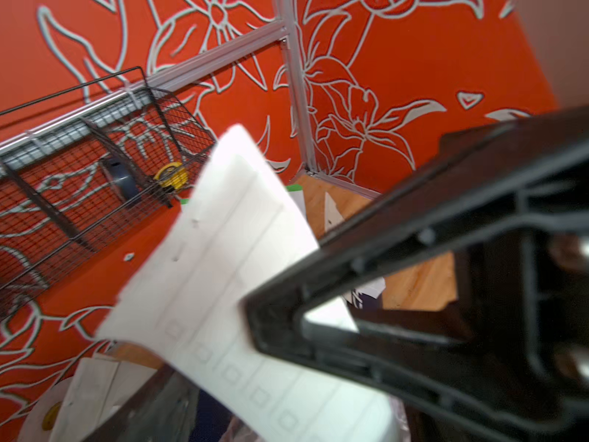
In terms of distance from the camera, does the point at x=309, y=167 exceed the point at x=95, y=118?
[1] Yes
[2] No
-> [1] Yes
Tell which is farther away: the point at x=58, y=46 or the point at x=175, y=118.
[1] the point at x=58, y=46
[2] the point at x=175, y=118
-> [2] the point at x=175, y=118
What is the depth value of the point at x=153, y=63?
[1] 809mm
[2] 447mm
[3] 137mm
[4] 247mm
-> [2] 447mm
